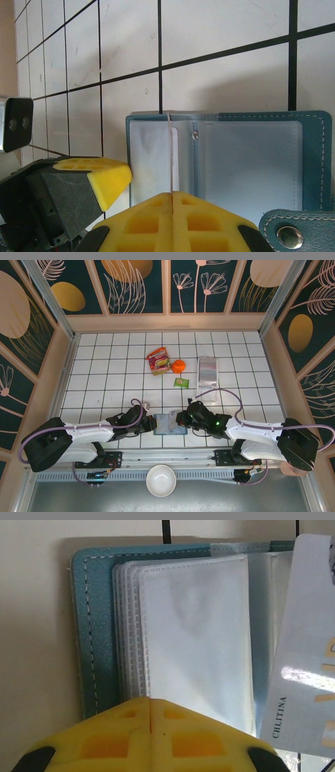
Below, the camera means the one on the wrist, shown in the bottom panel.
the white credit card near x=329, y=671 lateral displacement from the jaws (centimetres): right: 7
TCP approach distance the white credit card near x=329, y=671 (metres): 0.03
